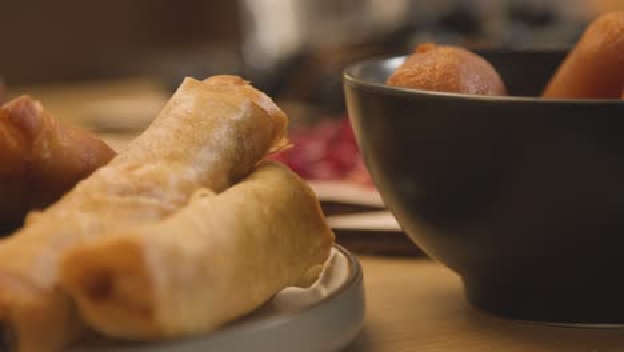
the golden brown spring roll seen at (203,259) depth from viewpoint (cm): 51
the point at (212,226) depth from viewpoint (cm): 52
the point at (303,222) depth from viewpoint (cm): 57
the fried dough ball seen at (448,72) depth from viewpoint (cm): 61
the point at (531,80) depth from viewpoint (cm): 71
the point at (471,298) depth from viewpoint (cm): 63
